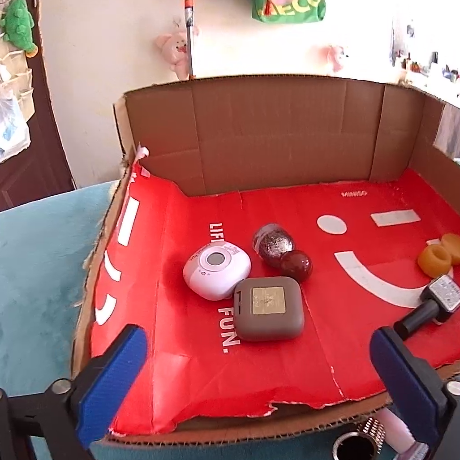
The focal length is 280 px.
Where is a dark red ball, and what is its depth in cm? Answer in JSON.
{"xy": [296, 265], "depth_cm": 21.3}
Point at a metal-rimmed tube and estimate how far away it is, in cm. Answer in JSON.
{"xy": [358, 446], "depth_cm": 11.4}
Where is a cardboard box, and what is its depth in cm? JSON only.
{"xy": [282, 126], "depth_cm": 27.7}
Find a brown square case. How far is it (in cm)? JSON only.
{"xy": [268, 309], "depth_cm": 18.6}
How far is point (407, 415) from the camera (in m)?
0.069
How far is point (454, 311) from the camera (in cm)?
18.0
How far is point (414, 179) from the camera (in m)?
0.325
